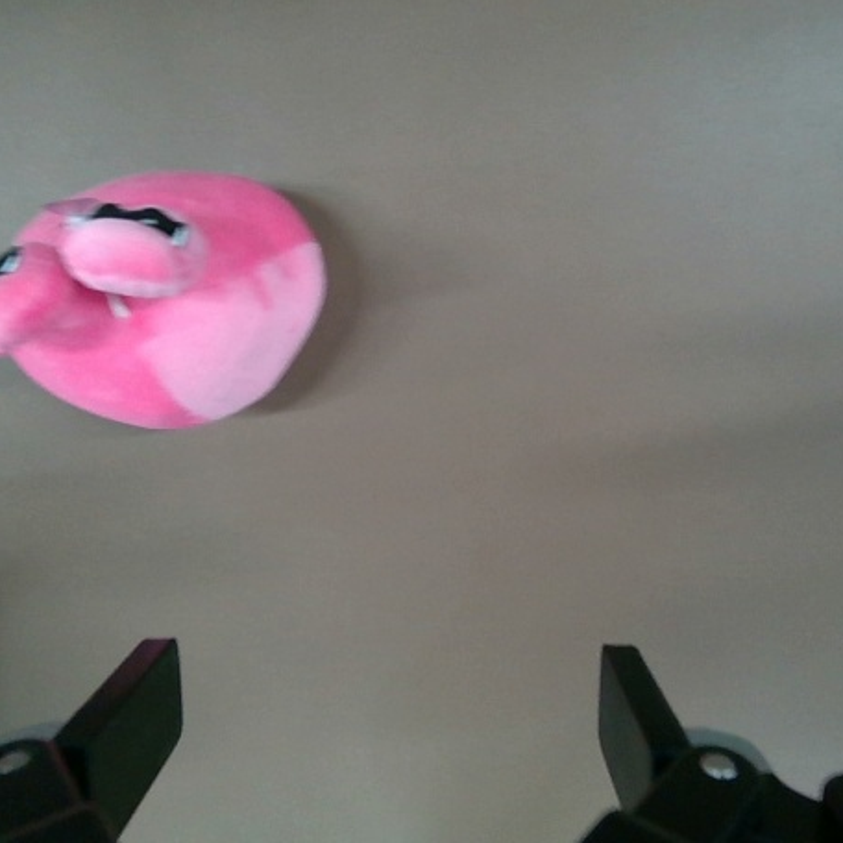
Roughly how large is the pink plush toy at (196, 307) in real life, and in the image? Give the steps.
Physical size ~ 15.7 cm
Edges: (20, 231), (297, 351)
Size in pixels = sqrt((297 - 20)**2 + (351 - 231)**2) = 302 px
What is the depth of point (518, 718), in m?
0.57
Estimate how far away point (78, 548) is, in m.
0.54
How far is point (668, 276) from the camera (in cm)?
49.7
